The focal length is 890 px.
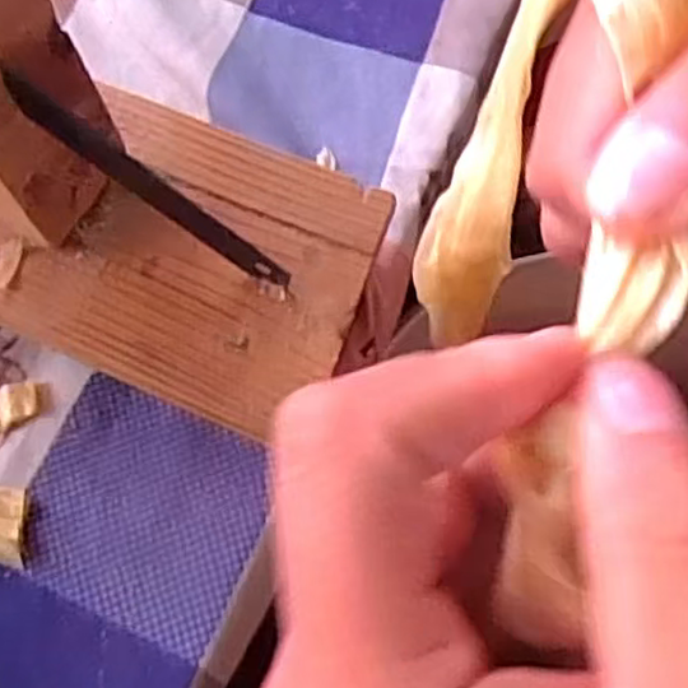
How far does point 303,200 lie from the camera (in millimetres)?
280

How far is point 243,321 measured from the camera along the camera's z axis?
266 millimetres

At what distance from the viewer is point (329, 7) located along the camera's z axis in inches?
13.76

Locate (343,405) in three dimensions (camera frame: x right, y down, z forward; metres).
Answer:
(0.000, 0.008, 0.117)

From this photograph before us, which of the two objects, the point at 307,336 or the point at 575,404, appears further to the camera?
the point at 307,336

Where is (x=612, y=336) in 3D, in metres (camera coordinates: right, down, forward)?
(0.042, -0.001, 0.144)

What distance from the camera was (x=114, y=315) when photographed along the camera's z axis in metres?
0.267

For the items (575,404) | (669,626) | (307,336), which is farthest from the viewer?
(307,336)

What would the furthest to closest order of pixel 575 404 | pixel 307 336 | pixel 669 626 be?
pixel 307 336, pixel 575 404, pixel 669 626

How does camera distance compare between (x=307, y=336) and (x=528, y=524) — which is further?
(x=307, y=336)

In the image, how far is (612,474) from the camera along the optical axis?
12.3 cm

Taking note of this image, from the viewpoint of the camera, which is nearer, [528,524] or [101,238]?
[528,524]

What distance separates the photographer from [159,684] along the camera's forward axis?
26.3 centimetres

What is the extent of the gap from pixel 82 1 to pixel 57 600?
0.766 feet

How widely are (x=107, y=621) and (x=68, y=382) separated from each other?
0.078m

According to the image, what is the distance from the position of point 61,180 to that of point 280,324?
0.077 m

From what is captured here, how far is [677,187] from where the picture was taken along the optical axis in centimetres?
14.0

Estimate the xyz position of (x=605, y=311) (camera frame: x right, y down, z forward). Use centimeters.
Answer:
(4.2, -0.5, 14.5)

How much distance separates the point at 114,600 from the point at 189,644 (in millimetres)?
27

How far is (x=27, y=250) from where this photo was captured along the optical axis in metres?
0.274

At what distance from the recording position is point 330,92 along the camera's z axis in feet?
1.102

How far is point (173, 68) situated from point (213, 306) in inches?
4.58

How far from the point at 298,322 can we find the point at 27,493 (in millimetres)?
104
